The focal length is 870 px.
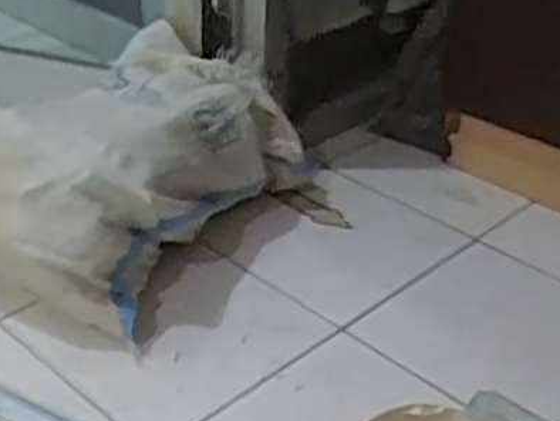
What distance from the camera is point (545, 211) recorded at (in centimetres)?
124.9

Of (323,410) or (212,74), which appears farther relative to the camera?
(212,74)

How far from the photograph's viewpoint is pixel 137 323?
0.997m

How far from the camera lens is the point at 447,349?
1016 mm

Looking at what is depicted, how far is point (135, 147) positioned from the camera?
3.200 ft

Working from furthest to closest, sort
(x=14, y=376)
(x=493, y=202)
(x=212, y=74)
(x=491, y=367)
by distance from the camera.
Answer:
(x=493, y=202) > (x=212, y=74) > (x=491, y=367) > (x=14, y=376)

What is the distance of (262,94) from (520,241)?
0.407m

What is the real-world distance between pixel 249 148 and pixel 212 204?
90mm

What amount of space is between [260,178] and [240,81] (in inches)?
5.20

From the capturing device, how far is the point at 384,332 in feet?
3.301

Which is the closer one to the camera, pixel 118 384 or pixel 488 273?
pixel 118 384

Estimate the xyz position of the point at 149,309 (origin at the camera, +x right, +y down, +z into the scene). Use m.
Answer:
(-0.155, 0.117, 1.023)

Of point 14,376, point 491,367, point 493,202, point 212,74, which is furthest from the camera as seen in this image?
point 493,202

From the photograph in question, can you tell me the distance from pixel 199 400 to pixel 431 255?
439mm

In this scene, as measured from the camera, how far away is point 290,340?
1007 mm

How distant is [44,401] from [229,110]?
0.445 metres

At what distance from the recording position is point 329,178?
1267 mm

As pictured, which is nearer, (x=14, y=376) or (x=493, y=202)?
(x=14, y=376)

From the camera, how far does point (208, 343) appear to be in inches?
39.61

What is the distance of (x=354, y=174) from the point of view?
50.24 inches

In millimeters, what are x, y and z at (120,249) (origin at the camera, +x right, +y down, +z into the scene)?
(-179, 44, 968)

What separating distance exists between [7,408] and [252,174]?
0.453 metres

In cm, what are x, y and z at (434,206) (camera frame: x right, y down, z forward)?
(22.1, -0.5, 124.8)
